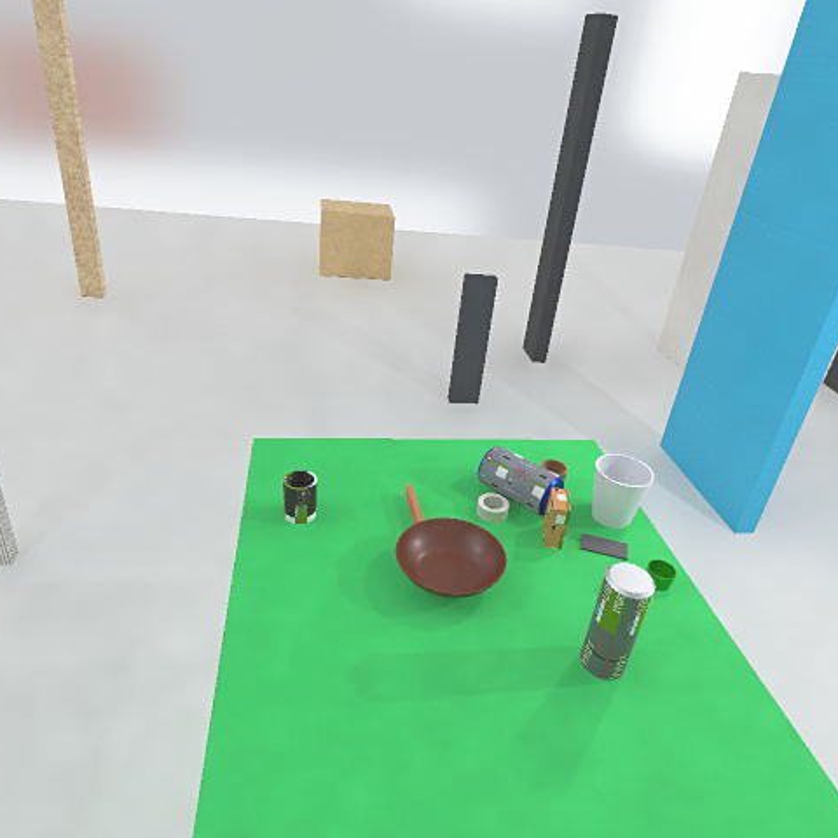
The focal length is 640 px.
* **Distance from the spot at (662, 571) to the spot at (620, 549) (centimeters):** 6.5 centimetres
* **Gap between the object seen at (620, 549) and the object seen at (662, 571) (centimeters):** 3.3 centimetres
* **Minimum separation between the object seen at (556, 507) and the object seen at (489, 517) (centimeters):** 5.4 centimetres
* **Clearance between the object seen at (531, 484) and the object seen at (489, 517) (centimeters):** 0.8 centimetres
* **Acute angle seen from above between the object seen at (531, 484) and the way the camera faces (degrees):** 51°
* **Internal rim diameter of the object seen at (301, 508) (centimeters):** 3.9 centimetres
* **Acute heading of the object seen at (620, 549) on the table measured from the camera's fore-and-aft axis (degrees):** 78°
